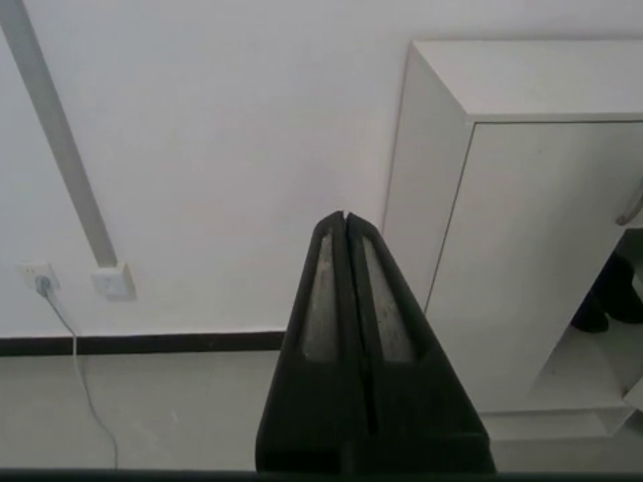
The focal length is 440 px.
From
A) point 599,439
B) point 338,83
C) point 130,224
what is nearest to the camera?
point 338,83

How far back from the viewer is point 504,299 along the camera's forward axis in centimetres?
65.8

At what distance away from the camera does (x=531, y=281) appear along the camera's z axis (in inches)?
25.17

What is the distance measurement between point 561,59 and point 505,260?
0.912ft

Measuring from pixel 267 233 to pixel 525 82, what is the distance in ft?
1.805

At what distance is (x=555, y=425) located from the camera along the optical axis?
1033 mm

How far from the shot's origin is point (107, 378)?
1082 mm

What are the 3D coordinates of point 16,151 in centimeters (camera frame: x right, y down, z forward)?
(-53.7, -15.7, 75.6)

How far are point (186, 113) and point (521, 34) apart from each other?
548 millimetres

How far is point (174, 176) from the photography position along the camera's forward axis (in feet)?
2.649

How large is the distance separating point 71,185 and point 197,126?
0.262 metres

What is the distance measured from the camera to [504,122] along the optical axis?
1.523 feet

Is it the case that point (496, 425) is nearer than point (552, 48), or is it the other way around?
point (552, 48)

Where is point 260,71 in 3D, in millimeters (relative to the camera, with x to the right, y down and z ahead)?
(-98, -269, 700)

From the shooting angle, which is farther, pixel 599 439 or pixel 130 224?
pixel 599 439

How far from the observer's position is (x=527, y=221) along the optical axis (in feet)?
1.830

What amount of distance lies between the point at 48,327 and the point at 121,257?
326mm

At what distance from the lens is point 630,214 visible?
561mm

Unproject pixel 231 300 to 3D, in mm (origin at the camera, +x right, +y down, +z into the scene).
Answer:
(-217, 142, 1038)

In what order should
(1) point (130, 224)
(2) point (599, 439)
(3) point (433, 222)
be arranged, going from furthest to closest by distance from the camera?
(2) point (599, 439) > (1) point (130, 224) > (3) point (433, 222)

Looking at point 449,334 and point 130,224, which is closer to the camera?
point 449,334

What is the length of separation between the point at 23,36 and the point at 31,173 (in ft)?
0.814

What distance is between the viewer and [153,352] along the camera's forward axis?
1129 mm
